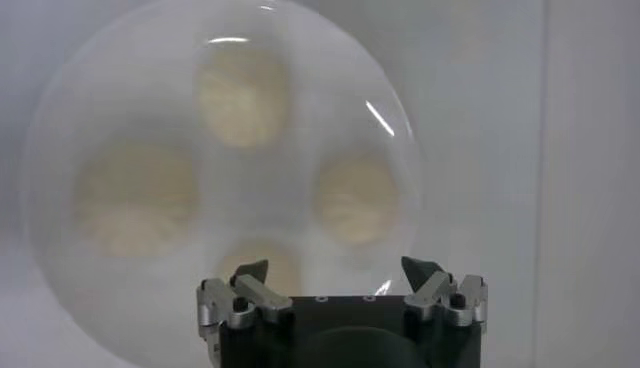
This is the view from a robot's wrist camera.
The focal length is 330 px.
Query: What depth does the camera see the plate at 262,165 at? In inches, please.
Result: Around 11.3 inches
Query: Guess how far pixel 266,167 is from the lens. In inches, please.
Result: Around 11.3 inches
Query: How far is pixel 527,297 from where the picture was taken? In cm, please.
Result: Around 41.5 centimeters
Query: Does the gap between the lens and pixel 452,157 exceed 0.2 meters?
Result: Yes
